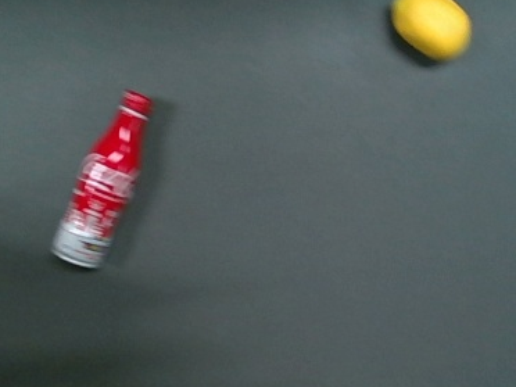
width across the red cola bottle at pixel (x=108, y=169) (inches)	2
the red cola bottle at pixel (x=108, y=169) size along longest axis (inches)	7
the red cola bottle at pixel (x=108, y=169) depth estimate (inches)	21
